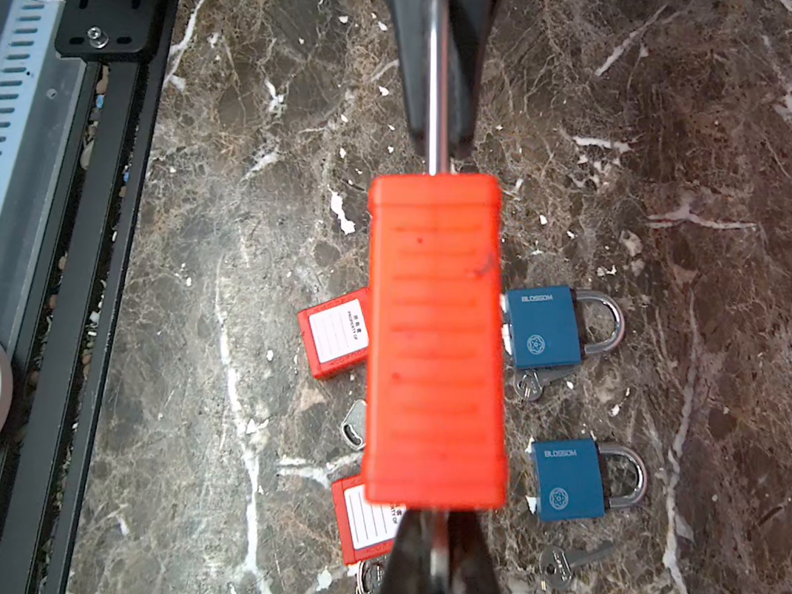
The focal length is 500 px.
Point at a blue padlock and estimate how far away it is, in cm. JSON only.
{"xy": [569, 459], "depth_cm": 27.5}
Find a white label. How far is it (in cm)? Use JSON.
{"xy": [337, 327], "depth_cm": 29.3}
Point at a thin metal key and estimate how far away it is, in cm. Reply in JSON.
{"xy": [559, 564], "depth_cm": 27.1}
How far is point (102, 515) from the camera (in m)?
0.282
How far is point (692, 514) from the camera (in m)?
0.279
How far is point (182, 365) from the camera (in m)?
0.307
